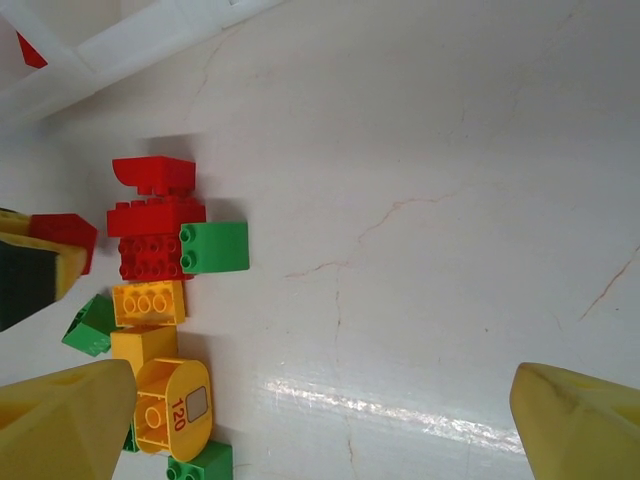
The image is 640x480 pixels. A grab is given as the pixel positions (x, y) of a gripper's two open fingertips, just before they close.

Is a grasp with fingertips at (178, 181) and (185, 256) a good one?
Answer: No

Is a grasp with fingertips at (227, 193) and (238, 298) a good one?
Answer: Yes

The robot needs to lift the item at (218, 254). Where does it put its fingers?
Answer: [[215, 203], [226, 291]]

